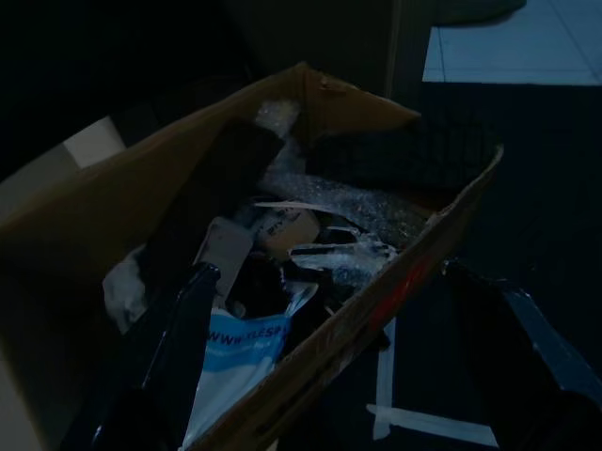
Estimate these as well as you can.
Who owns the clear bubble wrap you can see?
I can't tell from the photo who owns the bubble wrap.
Now determine: point (313, 255) or point (167, 229), which is farther from the camera?
point (167, 229)
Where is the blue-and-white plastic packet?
In the open cardboard box
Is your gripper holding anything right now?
No, my gripper's jaws are open and don't appear to be holding anything.
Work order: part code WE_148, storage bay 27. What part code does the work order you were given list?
The work order lists part code WE_148.
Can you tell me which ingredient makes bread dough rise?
Yeast
In terms of depth, which comes first from the camera: point (416, 135) or point (221, 123)?
point (416, 135)
Depth reading at the blue-and-white packet at (240, 334)? (in inches) No need to be exact. Number only.
15
Quick one: how much further out is point (299, 281) than point (150, 368)? (in inches) No need to be exact. Number only.
13
